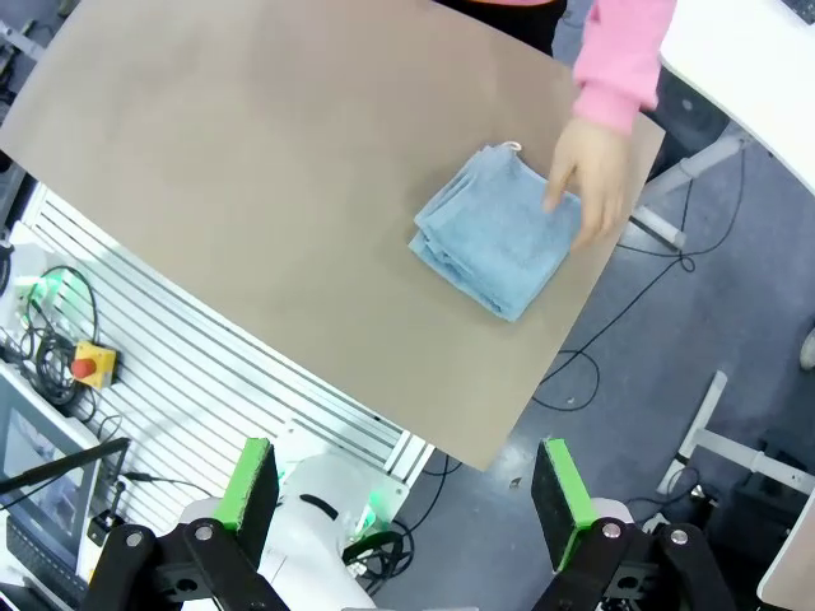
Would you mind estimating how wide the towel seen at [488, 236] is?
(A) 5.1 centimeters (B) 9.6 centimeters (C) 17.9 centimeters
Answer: C
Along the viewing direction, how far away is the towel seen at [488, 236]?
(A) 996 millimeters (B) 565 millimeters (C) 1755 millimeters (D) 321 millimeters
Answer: B
